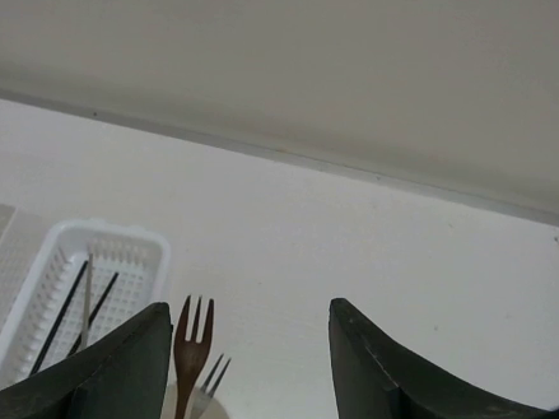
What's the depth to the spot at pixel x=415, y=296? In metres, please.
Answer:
0.494
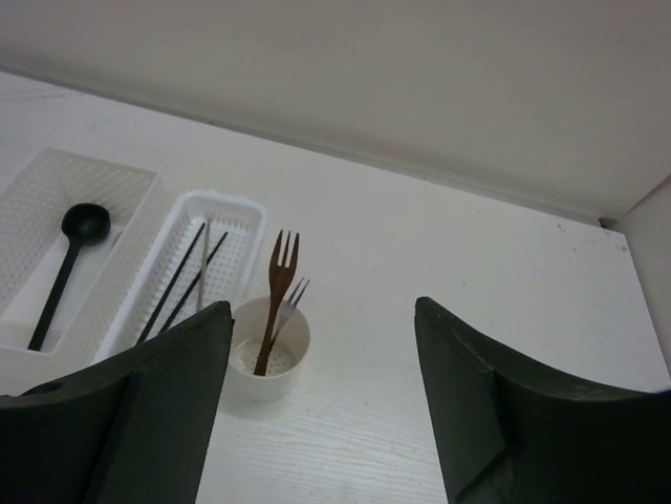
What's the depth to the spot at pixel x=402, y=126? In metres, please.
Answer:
0.602
